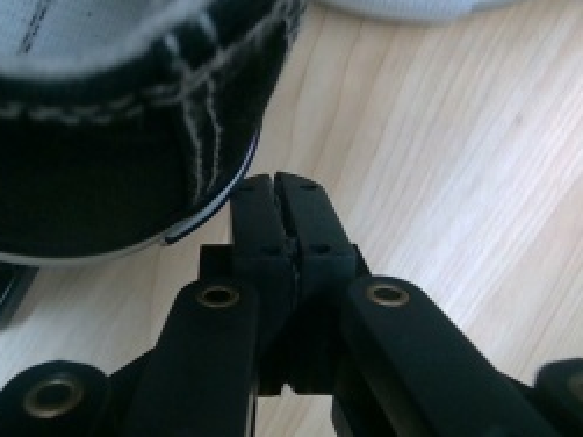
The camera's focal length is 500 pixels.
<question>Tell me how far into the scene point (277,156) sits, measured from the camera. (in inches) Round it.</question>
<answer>Around 8 in</answer>
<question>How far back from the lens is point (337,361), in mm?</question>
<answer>Around 90 mm</answer>
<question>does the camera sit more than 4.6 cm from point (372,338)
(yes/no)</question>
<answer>Yes</answer>
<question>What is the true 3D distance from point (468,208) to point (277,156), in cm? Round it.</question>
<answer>Around 8 cm</answer>
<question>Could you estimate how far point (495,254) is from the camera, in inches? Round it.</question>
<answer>Around 8 in</answer>
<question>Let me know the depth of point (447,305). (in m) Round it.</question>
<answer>Around 0.21 m</answer>
